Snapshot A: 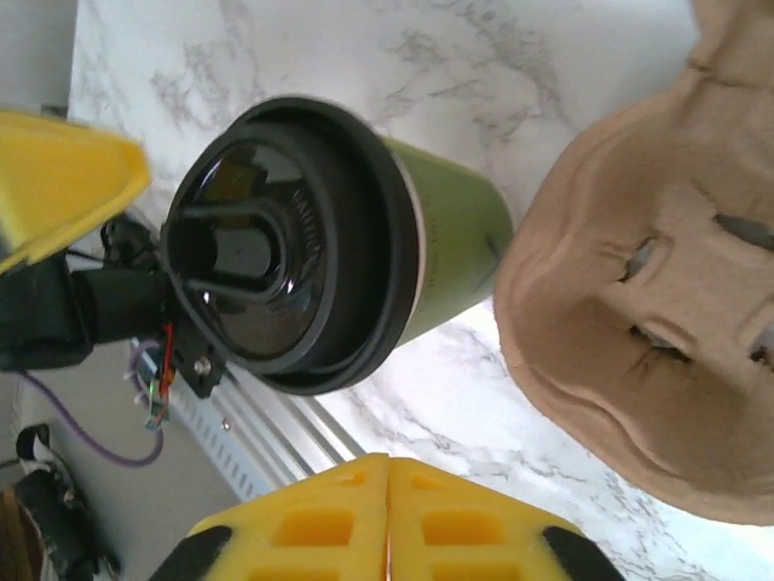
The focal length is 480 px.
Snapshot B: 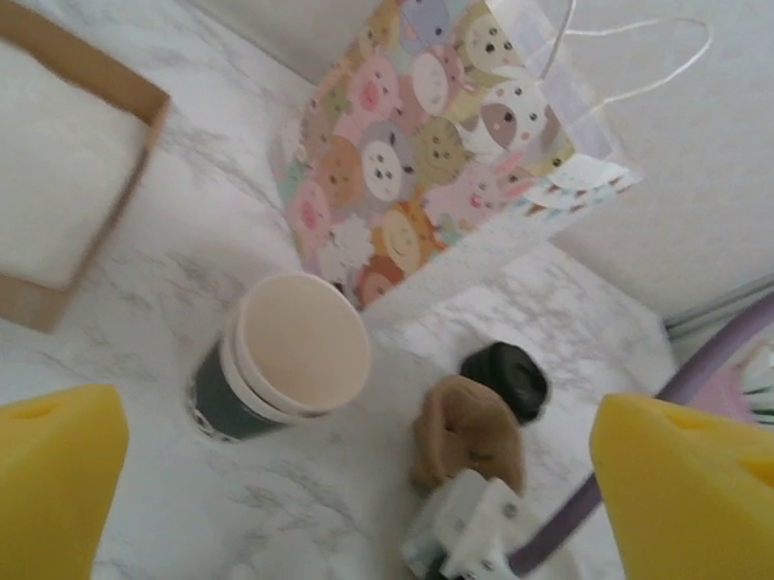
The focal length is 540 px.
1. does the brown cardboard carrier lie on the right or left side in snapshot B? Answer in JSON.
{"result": "left"}
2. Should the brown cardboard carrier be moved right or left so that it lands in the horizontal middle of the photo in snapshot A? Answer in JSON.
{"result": "left"}
